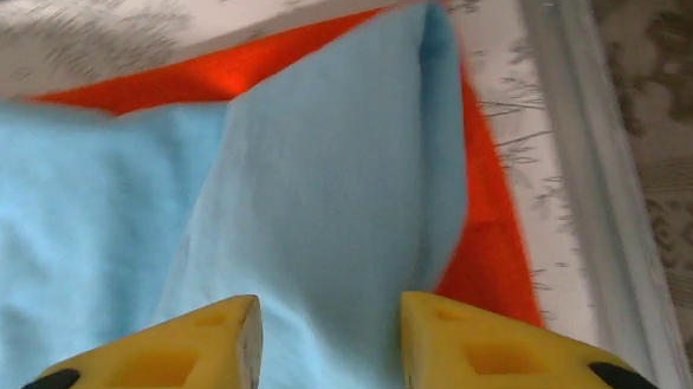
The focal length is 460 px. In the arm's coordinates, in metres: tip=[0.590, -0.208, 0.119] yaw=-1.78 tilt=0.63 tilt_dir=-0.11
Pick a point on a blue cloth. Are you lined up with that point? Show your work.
Blue cloth: pixel (310, 193)
Going straight down, the gripper lands at: (337, 294)
Gap right in the image ≈ -0.008 m
Gap up in the image ≈ 0.028 m
Image right, in the arm's axes = (cos(yaw), sin(yaw)) = (cos(-1.78), sin(-1.78)) = (-0.208, -0.978)
Image up, in the arm's axes = (-sin(yaw), cos(yaw)) = (0.978, -0.208)
Move = gap right × image right + gap up × image up = -0.008 × (-0.208, -0.978) + 0.028 × (0.978, -0.208) = (0.029, 0.002) m
New position = tip + move = (0.590, -0.208) + (0.029, 0.002) = (0.619, -0.206) m
Distance to move = √(0.029² + 0.002²) = 0.029 m
Lined up (within 0.02 m)? 0.029 ≥ 0.02, so no
